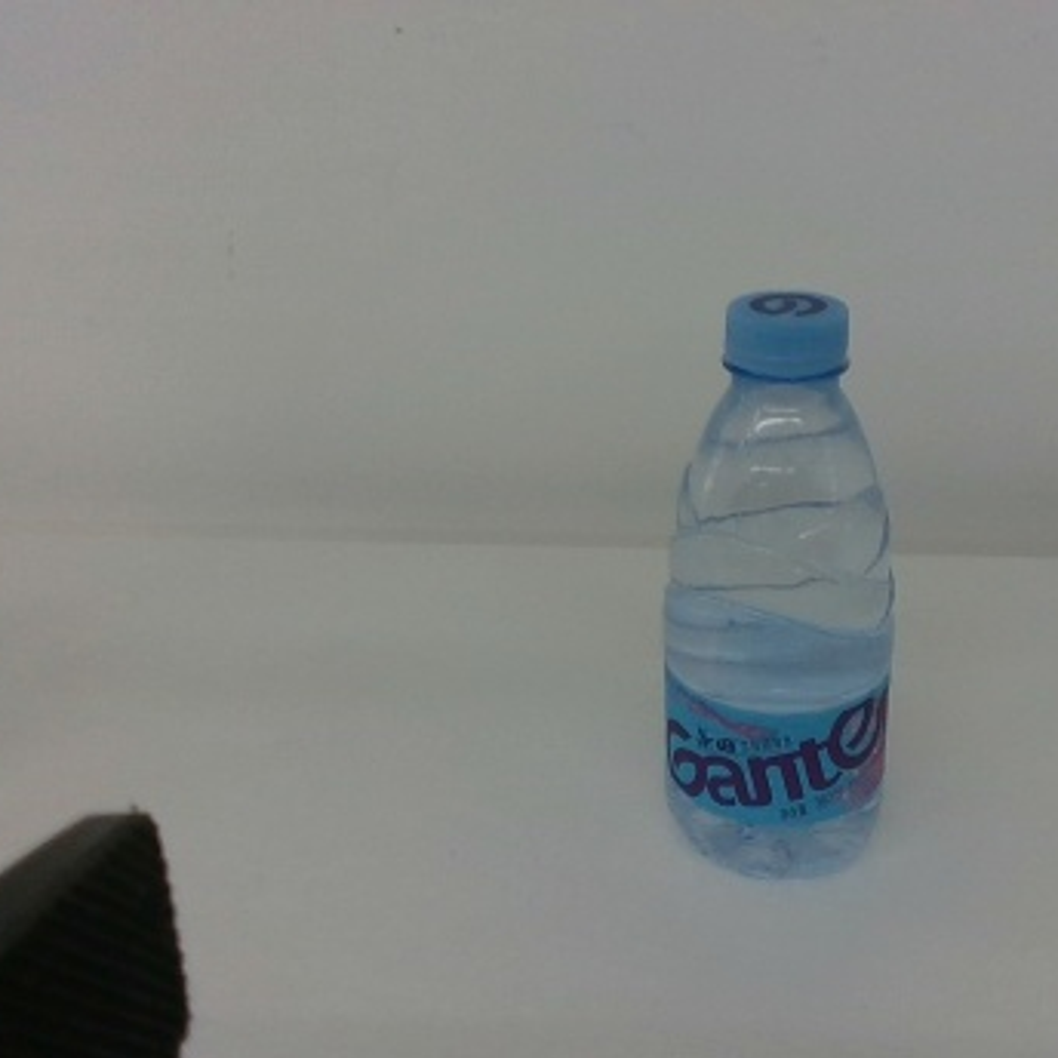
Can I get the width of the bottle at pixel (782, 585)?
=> Roughly 5.9 cm.
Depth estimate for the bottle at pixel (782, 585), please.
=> Roughly 34.8 cm.
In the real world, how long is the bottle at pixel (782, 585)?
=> Roughly 16.0 cm.
